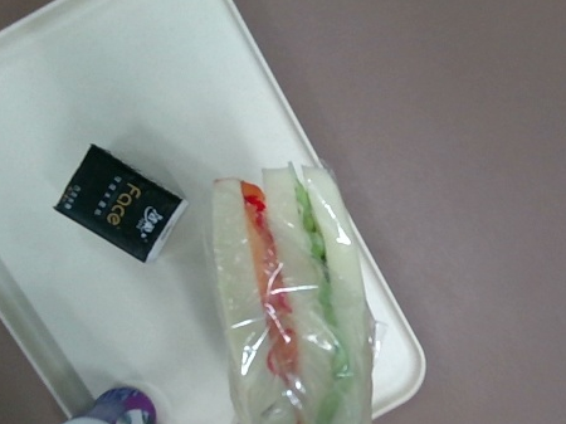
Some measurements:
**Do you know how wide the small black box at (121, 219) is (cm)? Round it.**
Somewhere near 5 centimetres.

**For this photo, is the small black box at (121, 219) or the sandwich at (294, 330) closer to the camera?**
The sandwich is nearer.

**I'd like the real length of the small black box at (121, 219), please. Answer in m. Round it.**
About 0.07 metres, I think.

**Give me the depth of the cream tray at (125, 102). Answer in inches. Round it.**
14 inches.

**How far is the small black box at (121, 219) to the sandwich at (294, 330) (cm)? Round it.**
The distance is about 25 centimetres.

